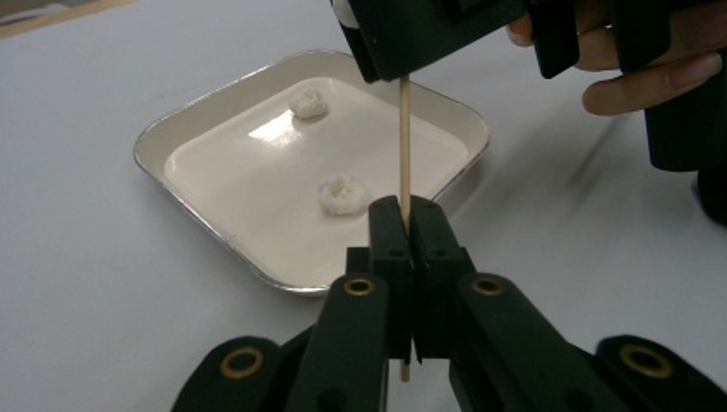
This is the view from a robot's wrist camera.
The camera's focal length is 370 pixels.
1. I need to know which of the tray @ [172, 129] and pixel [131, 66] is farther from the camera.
pixel [131, 66]
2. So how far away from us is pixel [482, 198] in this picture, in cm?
19.5
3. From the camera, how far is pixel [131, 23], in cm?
33.3
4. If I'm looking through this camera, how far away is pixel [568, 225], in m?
0.183
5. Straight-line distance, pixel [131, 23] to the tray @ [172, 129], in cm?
20.1
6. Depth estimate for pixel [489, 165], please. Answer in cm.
21.1
